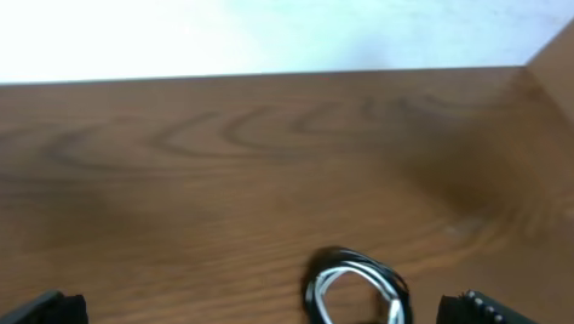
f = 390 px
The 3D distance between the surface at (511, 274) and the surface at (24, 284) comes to 0.582 m.
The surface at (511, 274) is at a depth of 0.549 m.
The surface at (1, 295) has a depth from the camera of 0.310 m.
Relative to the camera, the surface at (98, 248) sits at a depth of 0.362 m.
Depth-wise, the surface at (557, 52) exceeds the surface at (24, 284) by 0.579 m.
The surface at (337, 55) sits 0.635 m from the camera.
